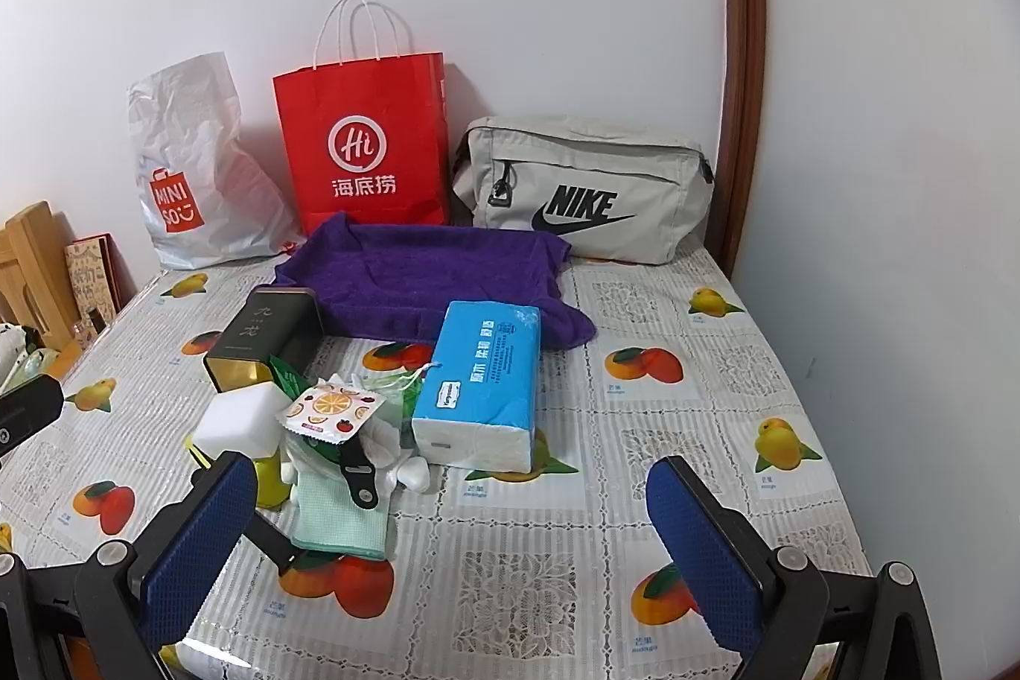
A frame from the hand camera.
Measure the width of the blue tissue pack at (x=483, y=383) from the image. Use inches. My estimate is 3.4 inches.
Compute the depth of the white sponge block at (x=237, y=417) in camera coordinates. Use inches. That's 11.9 inches.
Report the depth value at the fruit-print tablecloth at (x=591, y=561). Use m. About 0.276 metres.
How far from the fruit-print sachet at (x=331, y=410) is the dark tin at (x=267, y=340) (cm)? Around 12.7 centimetres, point to point.
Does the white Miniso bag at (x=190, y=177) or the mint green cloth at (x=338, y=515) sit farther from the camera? Probably the white Miniso bag.
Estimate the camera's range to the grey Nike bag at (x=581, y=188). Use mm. I'd estimate 574 millimetres.
